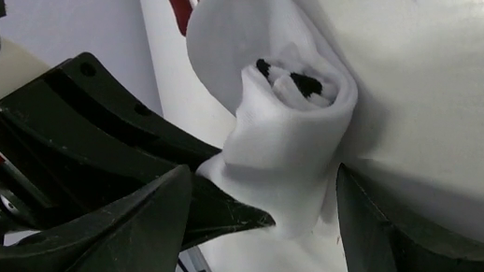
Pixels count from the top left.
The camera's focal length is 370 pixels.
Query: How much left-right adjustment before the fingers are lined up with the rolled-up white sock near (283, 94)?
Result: 0.8 cm to the right
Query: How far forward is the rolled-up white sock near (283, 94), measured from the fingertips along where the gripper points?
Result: 0.9 cm
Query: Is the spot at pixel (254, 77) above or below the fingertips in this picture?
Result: above
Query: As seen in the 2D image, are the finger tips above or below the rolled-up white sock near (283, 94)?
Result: below
